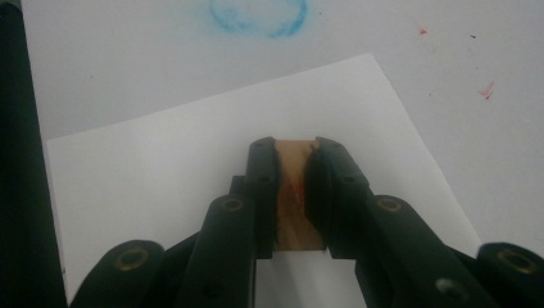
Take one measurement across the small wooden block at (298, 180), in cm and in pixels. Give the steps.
Physical size: about 3.6 cm
Edge pixels: (298, 140), (298, 250)
Size in the image = 250 - 140 = 110 px
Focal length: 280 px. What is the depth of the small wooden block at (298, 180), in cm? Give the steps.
Distance from the camera = focal length * physical size / size in the image = 280 * 3.6 / 110 = 9.2 cm
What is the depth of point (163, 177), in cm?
10.9
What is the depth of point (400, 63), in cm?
13.4
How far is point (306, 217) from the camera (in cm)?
8.9
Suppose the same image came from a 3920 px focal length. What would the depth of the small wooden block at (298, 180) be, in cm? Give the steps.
Distance from the camera = focal length * physical size / size in the image = 3920 * 3.6 / 110 = 128.3 cm
